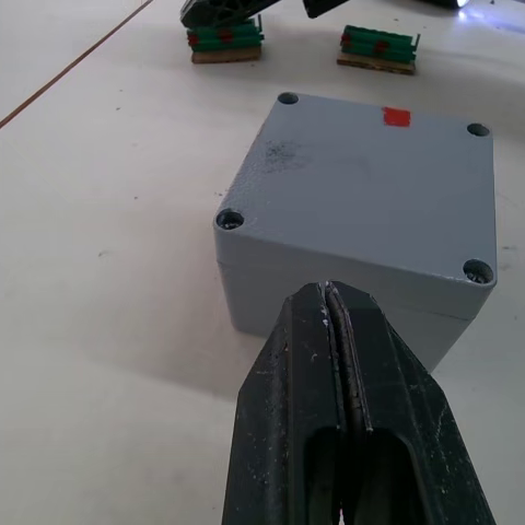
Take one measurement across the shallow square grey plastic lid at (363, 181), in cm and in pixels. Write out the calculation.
Actual size ≈ 7.4 cm
Endpoints: (246, 159), (493, 207)
Size in pixels = sqrt((493 - 246)^2 + (207 - 159)^2) = 252 px
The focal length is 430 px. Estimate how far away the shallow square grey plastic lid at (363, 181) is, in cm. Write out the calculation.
Depth = focal length * actual size / size in pixels = 430 * 7.4 / 252 = 12.6 cm
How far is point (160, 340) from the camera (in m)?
0.157
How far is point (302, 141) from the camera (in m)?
0.140
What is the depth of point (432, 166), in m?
0.132
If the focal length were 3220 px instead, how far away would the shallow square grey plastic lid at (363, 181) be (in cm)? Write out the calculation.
Depth = focal length * actual size / size in pixels = 3220 * 7.4 / 252 = 94.6 cm
